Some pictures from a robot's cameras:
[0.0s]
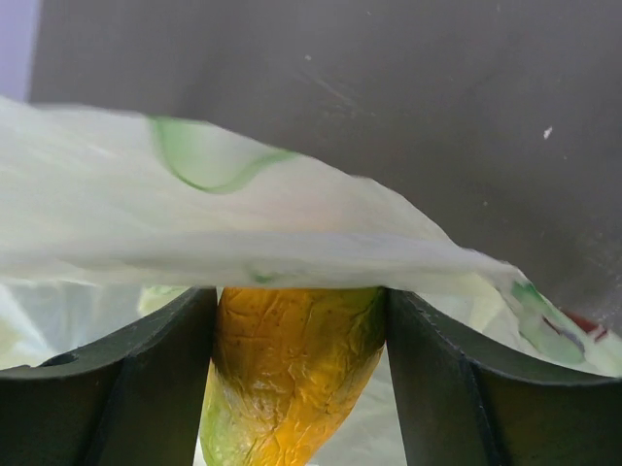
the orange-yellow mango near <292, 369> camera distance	116 mm
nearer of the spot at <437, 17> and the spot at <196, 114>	The spot at <437, 17>
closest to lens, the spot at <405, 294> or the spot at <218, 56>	The spot at <405, 294>
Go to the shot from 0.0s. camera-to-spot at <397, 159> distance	263 mm
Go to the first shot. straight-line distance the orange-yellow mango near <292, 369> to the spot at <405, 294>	43 mm
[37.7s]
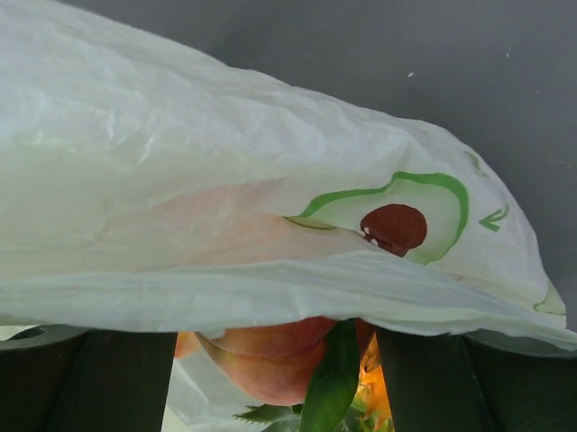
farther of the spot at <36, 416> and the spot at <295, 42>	The spot at <295, 42>
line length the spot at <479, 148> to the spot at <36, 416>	231 mm
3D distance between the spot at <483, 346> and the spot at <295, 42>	214 mm
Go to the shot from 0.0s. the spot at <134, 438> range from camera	74 mm
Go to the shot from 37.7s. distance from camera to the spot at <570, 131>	195 mm
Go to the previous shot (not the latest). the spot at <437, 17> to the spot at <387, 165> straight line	96 mm
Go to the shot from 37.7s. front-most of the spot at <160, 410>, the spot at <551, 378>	The spot at <551, 378>
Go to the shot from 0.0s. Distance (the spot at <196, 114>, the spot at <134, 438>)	316 mm
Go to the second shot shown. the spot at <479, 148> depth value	210 mm
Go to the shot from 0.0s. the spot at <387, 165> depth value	267 mm
